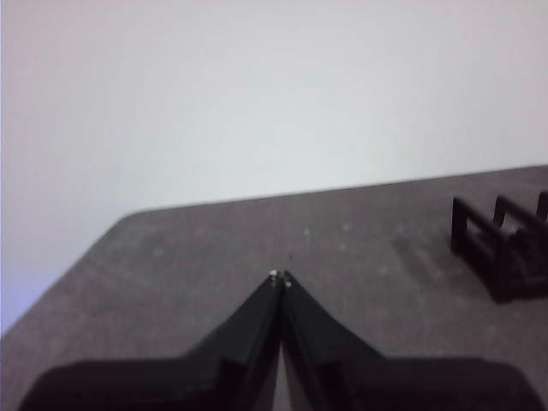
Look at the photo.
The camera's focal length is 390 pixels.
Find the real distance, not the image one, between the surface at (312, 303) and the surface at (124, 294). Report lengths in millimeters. It's about 470 millimeters.
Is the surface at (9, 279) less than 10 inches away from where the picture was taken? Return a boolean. false
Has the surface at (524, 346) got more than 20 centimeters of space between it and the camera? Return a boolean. true
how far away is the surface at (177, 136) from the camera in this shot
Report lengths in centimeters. Somewhere near 76.2 centimeters.
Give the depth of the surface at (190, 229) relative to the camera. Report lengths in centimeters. Close to 69.6 centimeters.
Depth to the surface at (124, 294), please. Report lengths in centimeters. I'd say 51.5 centimeters.
